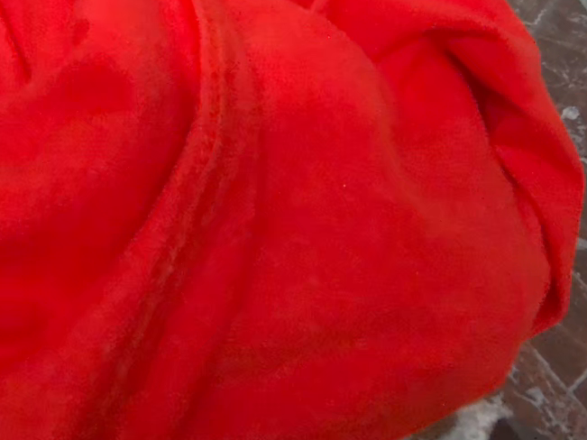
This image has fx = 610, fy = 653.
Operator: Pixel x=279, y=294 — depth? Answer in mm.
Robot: 115 millimeters
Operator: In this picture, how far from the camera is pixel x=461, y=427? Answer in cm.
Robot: 21.7 centimeters
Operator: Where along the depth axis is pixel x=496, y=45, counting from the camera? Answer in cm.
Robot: 15.7 centimeters
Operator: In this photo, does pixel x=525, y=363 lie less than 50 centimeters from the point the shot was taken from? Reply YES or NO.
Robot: YES
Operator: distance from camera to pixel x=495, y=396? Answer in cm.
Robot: 23.0 centimeters
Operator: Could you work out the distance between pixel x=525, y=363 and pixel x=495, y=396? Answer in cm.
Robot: 2.0 centimeters
